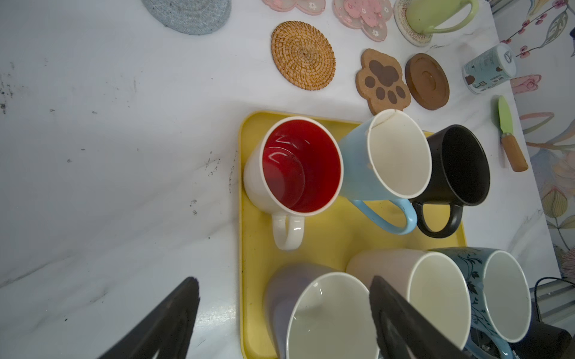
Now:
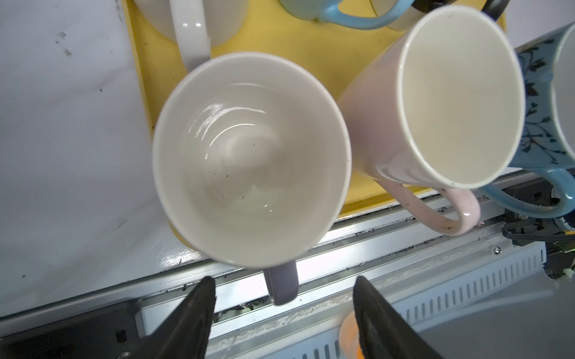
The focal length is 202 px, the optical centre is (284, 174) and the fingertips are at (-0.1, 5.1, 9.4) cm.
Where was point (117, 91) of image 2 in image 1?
[219, 239]
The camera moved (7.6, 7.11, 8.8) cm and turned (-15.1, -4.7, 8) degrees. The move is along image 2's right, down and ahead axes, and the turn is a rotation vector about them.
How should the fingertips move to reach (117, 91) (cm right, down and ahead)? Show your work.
In image 1: (219, 239)
Lens distortion: small
Corrected for the turn = (219, 239) rotated by (15.1, 4.7, -8) degrees = (245, 190)
Shift in x = 245 - 117 = 128 px
Pixels from centre = 245 - 284 = -39 px
Depth = (focal length * move right - pixels from centre * move ahead) / shift = (202 * 7.6 - (-39) * 8.8) / 128 = (1535.2 - (-343.2)) / 128 = 1878.4 / 128 = 14.7 cm
Right of the camera ≈ -12.2 cm
Down from the camera ≈ -5.6 cm
Offset = (right, down, depth) - fingertips = (-12.2, -5.6, 14.7) - (-0.1, 5.1, 9.4) = (-12.1, -10.7, 5.3) cm
Between the fingers? no
